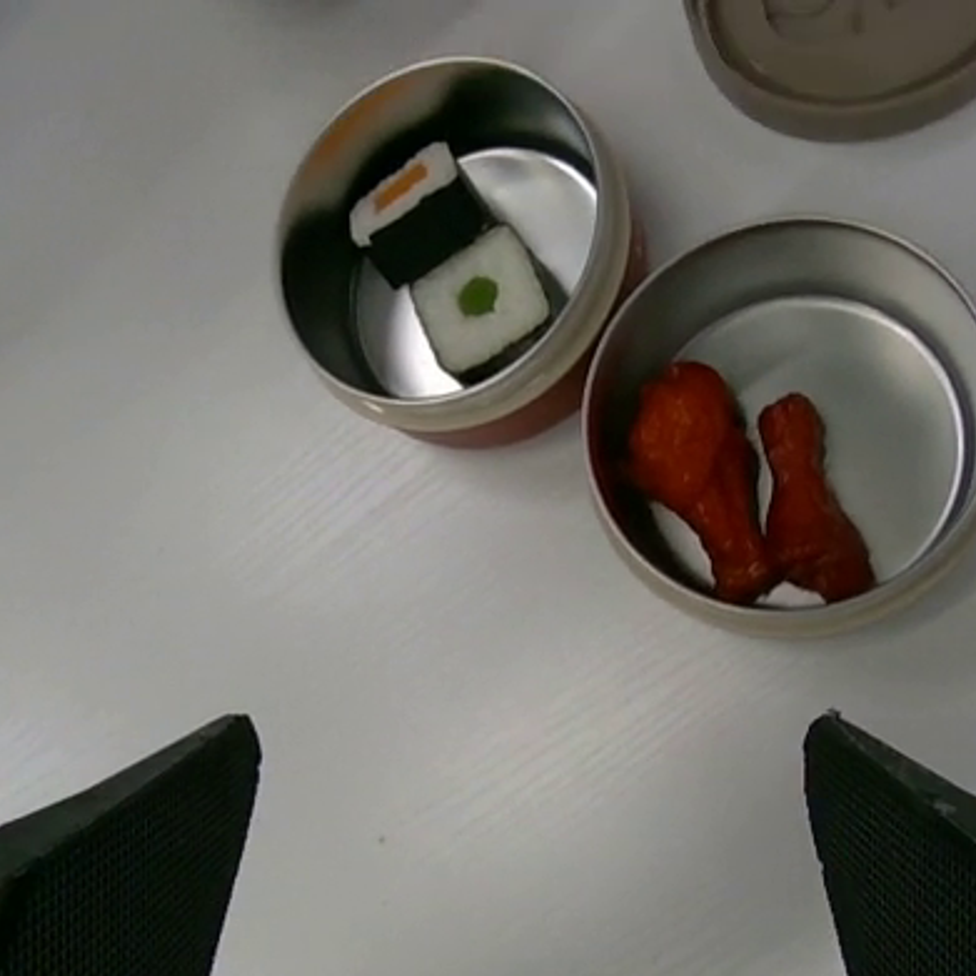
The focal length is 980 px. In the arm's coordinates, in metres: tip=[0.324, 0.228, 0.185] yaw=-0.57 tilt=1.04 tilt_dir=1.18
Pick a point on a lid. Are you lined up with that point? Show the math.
Lid: at (817, 68)
Going straight down, the gripper lands at: (681, 742)
Gap right in the image ≈ 0.048 m
Gap up in the image ≈ 0.212 m
Image right, in the arm's axes = (cos(yaw), sin(yaw)) = (cos(-0.57), sin(-0.57)) = (0.842, -0.540)
Image up, in the arm's axes = (-sin(yaw), cos(yaw)) = (0.540, 0.842)
Move = gap right * image right + gap up * image up = 0.048 * (0.842, -0.540) + 0.212 * (0.540, 0.842) = (0.155, 0.153) m
New position = tip + move = (0.324, 0.228) + (0.155, 0.153) = (0.479, 0.381) m
Distance to move = sqrt(0.155^2 + 0.153^2) = 0.218 m
Lined up (within 0.02 m)? 0.218 >= 0.02, so no
